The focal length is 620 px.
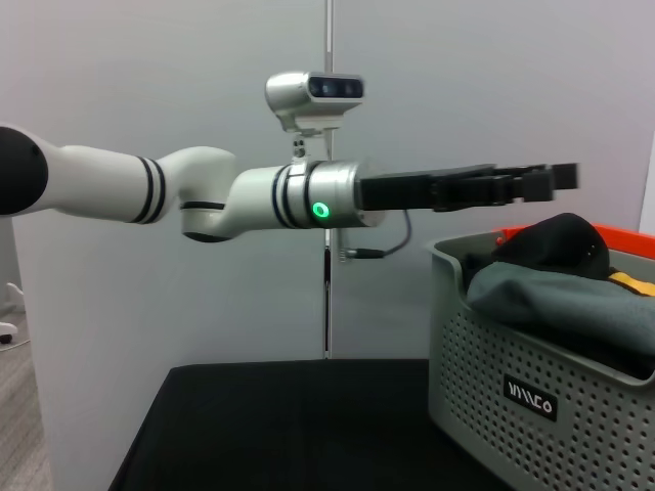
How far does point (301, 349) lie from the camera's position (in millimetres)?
789

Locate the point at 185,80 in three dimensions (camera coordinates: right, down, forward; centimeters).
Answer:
(-16.4, -18.5, 68.8)

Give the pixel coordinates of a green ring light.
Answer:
(319, 211)

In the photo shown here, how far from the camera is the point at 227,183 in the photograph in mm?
529

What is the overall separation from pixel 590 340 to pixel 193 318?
0.48 meters

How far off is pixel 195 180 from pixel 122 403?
0.41 metres

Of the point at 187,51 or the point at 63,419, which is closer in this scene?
the point at 187,51

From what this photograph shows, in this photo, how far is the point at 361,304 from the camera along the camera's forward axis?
77.3 centimetres

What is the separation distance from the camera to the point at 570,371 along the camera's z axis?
0.46 m

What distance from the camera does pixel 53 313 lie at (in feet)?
2.50

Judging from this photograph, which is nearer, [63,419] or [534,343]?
[534,343]

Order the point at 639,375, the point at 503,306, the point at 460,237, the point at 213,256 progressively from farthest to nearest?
the point at 213,256
the point at 460,237
the point at 503,306
the point at 639,375

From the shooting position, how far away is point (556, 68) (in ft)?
2.33

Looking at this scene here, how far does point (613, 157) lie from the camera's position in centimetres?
75.1

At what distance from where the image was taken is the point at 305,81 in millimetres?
458

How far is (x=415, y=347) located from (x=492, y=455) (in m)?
0.24

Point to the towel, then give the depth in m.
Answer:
(553, 292), 0.468 m

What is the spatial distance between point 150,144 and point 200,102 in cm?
7.4

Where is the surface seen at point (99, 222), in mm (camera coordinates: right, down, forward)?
(-274, -29, 730)
